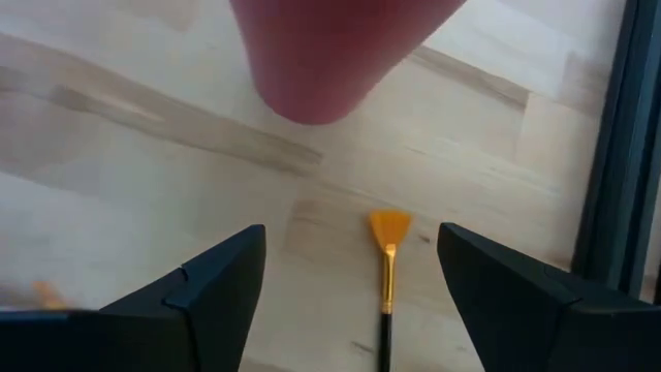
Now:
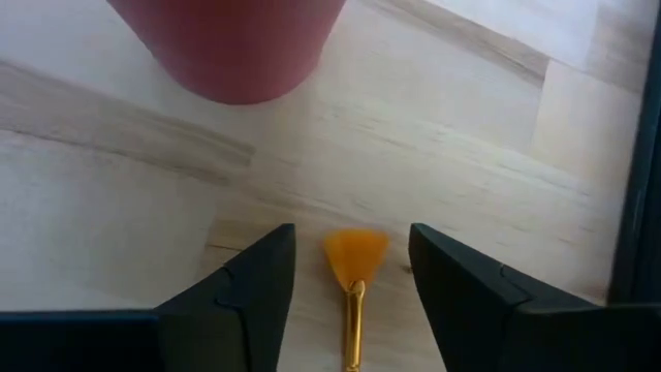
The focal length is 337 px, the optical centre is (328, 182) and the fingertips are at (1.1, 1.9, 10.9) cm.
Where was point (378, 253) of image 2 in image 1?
[405, 227]
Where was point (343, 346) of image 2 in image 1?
[381, 289]
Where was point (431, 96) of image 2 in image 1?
[443, 119]
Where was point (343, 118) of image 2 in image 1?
[383, 134]
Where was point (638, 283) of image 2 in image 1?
[593, 255]
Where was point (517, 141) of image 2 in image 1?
[505, 151]
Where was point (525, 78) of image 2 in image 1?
[510, 105]
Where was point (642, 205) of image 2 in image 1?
[596, 201]
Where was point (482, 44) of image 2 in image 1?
[478, 82]
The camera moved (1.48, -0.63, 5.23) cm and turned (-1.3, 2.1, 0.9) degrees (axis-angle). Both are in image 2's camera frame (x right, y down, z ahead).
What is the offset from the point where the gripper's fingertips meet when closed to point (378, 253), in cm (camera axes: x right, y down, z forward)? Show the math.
In image 1: (405, 227)
Lens distortion: small
Corrected for the turn = (405, 227) rotated by (1.3, -2.1, -0.9) degrees = (393, 218)
Shift in y = 218 - 253 = -35 px
Pixels from centre = 218 - 182 = 36 px
Depth = (focal length * move down - pixels from centre * move ahead) / shift = (337 * (-0.63) - 36 * 5.23) / (-35) = (-212.31 - 188.28) / (-35) = -400.59 / (-35) = 11.4 cm
Right of the camera = (x - centre x) * depth / focal length = (378 - 328) * 11.4 / 337 = 1.7 cm
Down from the camera = (y - centre y) * depth / focal length = (253 - 182) * 11.4 / 337 = 2.4 cm
Offset = (right, down, depth) - fingertips = (1.7, 2.4, 11.4) - (1.1, 1.9, 10.9) = (0.6, 0.5, 0.5) cm
If I closed now, would that point be between the fingertips? yes
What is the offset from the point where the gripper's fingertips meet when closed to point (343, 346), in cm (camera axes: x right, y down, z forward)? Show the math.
In image 1: (381, 289)
Lens distortion: small
Corrected for the turn = (381, 289) rotated by (1.3, -2.1, -0.9) degrees = (370, 279)
Shift in y = 279 - 346 = -67 px
Pixels from centre = 279 - 182 = 97 px
Depth = (focal length * move down - pixels from centre * move ahead) / shift = (337 * (-0.63) - 97 * 5.23) / (-67) = (-212.31 - 507.31) / (-67) = -719.62 / (-67) = 10.7 cm
Right of the camera = (x - centre x) * depth / focal length = (343 - 328) * 10.7 / 337 = 0.5 cm
Down from the camera = (y - centre y) * depth / focal length = (346 - 182) * 10.7 / 337 = 5.2 cm
Offset = (right, down, depth) - fingertips = (0.5, 5.2, 10.7) - (1.1, 1.9, 10.9) = (-0.6, 3.3, -0.2) cm
If I closed now, would that point be between the fingertips? no
